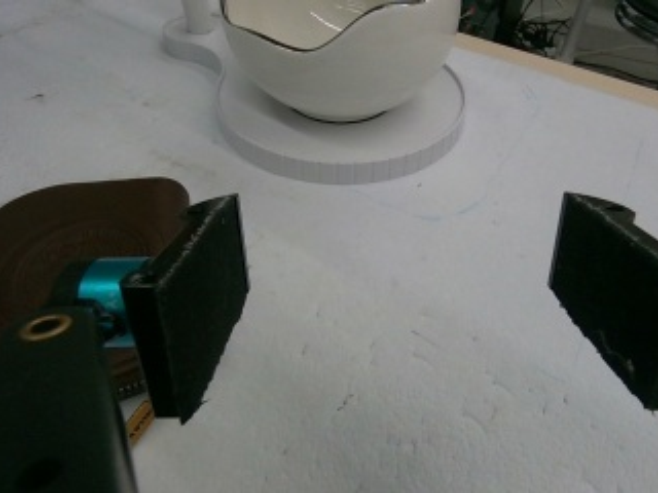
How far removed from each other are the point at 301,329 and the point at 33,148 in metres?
0.210

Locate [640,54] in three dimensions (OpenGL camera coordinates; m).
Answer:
(1.270, 0.785, -1.716)

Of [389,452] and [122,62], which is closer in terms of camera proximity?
[389,452]

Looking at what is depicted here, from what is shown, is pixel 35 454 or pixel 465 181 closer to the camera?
pixel 35 454

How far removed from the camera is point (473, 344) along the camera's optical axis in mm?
185

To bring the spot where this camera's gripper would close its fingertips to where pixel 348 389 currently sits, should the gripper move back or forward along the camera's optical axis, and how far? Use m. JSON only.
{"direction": "forward", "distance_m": 0.063}

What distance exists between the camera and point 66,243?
19.0cm

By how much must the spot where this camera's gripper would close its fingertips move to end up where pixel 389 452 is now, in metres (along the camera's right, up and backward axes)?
(0.004, -0.067, -0.046)

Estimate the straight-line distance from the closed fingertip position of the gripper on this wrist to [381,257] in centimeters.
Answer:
10.7

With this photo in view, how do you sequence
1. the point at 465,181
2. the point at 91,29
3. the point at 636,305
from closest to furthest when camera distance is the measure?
the point at 636,305
the point at 465,181
the point at 91,29

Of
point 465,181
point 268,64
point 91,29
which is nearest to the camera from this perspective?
point 268,64

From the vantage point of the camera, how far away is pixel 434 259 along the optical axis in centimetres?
21.6

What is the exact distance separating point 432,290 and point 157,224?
125mm

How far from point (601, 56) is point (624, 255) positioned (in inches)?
82.00

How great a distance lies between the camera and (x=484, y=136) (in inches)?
11.21

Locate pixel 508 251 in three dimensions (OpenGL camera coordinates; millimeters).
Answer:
(91, -3, -219)

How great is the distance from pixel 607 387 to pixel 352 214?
140 millimetres

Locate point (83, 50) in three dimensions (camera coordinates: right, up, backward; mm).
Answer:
(-194, 156, -368)

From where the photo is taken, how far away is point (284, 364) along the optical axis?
0.182 m

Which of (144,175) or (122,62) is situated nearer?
(144,175)

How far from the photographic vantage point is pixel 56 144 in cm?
28.4

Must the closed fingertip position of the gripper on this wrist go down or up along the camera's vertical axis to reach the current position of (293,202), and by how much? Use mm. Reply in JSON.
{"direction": "up", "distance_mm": 30}

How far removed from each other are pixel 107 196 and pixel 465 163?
0.633 feet

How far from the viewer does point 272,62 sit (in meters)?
0.229

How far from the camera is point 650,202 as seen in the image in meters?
0.241

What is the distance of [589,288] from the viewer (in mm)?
93

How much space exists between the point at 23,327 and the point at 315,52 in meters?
0.181
